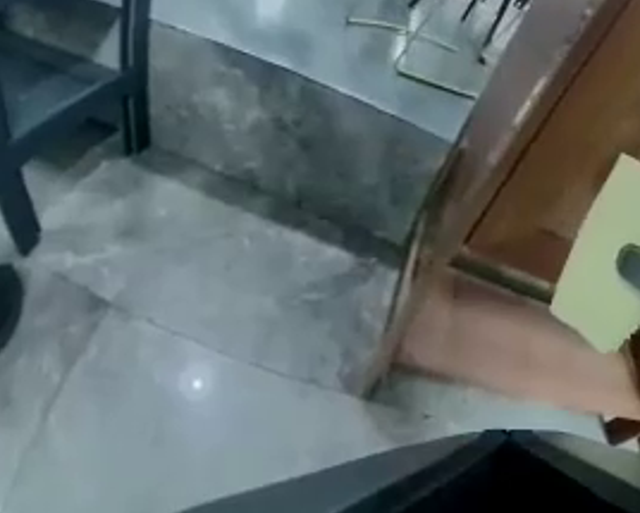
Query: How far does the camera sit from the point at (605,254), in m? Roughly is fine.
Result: 0.20 m.
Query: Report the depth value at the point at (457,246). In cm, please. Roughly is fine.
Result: 32 cm.
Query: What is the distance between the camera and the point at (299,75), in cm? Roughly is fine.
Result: 68 cm.
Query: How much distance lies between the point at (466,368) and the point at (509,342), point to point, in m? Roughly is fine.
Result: 0.11 m.
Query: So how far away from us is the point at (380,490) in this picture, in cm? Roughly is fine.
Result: 7 cm.
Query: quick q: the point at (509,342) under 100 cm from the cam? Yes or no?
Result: Yes.
